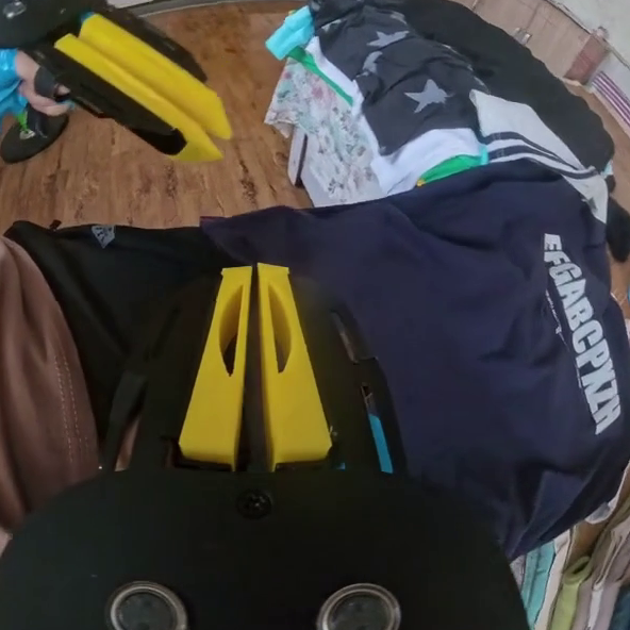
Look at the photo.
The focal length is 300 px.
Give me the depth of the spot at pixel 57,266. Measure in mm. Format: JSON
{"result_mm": 178}

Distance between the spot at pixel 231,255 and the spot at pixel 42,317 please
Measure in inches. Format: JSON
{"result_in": 6.6}

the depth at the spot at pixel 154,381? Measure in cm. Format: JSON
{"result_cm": 6.8}

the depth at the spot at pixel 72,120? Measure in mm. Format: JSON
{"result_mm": 1138}

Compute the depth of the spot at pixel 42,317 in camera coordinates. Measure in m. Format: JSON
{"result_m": 0.159}

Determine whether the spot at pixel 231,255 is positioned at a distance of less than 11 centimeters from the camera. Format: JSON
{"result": false}

